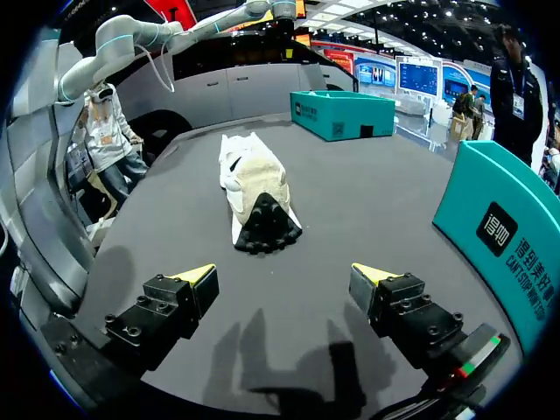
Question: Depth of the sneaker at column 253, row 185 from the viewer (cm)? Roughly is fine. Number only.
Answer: 18

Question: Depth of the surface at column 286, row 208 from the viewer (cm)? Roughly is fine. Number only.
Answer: 22

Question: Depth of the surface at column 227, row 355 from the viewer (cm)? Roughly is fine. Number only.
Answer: 12

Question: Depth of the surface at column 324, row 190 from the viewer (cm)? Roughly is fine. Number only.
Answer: 33

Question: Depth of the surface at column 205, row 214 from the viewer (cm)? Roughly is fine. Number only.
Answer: 30

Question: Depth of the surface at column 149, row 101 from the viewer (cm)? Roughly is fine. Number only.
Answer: 183

